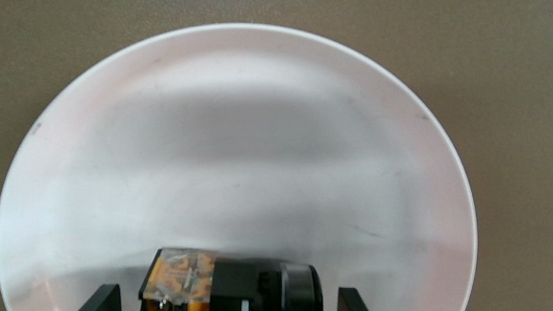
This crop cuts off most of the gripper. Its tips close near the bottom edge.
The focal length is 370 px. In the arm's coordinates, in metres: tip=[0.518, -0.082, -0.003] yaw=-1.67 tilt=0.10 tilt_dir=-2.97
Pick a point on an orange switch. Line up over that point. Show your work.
Orange switch: pixel (226, 305)
Where the gripper would land: (232, 296)
Gap right in the image: about -0.001 m
Gap up in the image: about 0.016 m (measured in the arm's xy plane; from this camera angle, the point appears below the landing spot)
Image right, in the arm's axes = (cos(yaw), sin(yaw)) = (cos(-1.67), sin(-1.67)) = (-0.099, -0.995)
Image up, in the arm's axes = (-sin(yaw), cos(yaw)) = (0.995, -0.099)
Move = gap right * image right + gap up * image up = -0.001 * (-0.099, -0.995) + 0.016 * (0.995, -0.099) = (0.016, -0.001) m
New position = tip + move = (0.518, -0.082) + (0.016, -0.001) = (0.534, -0.083) m
Length of the move = sqrt(0.016^2 + (-0.001)^2) = 0.016 m
Lined up before the move (within 0.02 m)? 0.016 < 0.02, so yes
